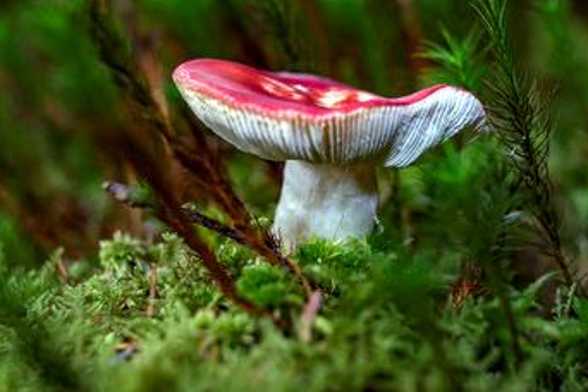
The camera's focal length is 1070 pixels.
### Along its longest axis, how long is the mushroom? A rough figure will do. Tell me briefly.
4 centimeters.

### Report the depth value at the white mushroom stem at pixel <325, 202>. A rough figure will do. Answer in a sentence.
It's roughly 17 centimeters from the lens.

